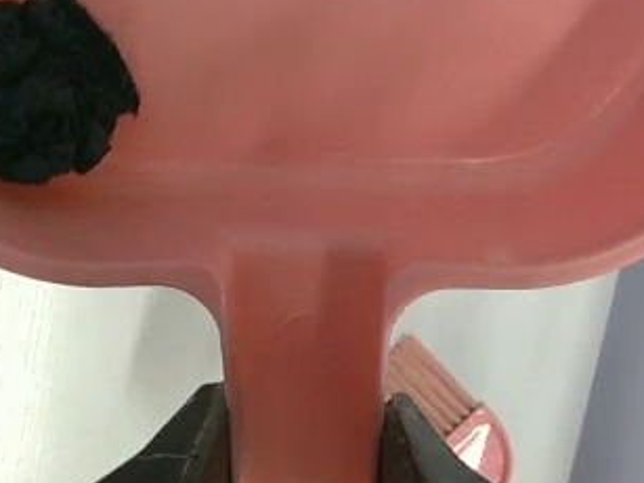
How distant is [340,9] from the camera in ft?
0.456

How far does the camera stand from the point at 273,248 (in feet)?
0.415

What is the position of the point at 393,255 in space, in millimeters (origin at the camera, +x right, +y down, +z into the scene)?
(11, 2, 125)

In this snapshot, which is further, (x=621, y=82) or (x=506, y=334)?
(x=506, y=334)

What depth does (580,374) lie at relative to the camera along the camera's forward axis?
932 millimetres

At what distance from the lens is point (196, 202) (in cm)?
13.7

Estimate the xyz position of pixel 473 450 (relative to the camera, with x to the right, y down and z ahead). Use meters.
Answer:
(0.084, 0.117, 0.453)

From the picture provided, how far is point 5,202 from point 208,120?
0.119 feet

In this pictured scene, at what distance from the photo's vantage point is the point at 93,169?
13.9cm

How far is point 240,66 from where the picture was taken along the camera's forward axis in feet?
0.462

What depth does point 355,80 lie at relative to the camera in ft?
0.463

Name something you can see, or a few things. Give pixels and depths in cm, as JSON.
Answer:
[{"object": "pan", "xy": [456, 36], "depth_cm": 13.9}]

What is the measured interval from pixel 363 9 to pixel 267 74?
19 millimetres

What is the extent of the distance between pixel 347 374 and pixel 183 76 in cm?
5.8

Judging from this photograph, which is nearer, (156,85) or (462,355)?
(156,85)

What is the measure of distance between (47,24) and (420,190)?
67 mm

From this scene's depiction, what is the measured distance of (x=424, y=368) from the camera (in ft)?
1.605

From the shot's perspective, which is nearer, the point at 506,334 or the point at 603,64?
the point at 603,64
